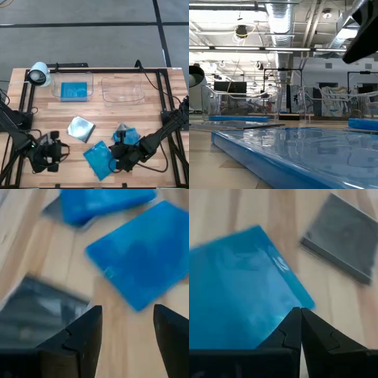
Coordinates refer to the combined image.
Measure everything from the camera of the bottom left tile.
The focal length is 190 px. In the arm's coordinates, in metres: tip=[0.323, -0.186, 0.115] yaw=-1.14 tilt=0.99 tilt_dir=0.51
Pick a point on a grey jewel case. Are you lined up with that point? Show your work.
Grey jewel case: pixel (29, 317)
Where the gripper would land if lowered straight down: (135, 366)
Gap right in the image: about -0.144 m
Gap up in the image: about 0.066 m
Image right, in the arm's axes = (cos(yaw), sin(yaw)) = (cos(-1.14), sin(-1.14)) = (0.418, -0.909)
Image up, in the arm's axes = (-sin(yaw), cos(yaw)) = (0.909, 0.418)
Move = gap right * image right + gap up * image up = -0.144 * (0.418, -0.909) + 0.066 * (0.909, 0.418) = (0.000, 0.158) m
New position = tip + move = (0.323, -0.186) + (0.000, 0.158) = (0.323, -0.028) m
Length of the move = sqrt(0.000^2 + 0.158^2) = 0.158 m
Lined up (within 0.02 m)? 0.158 >= 0.02, so no
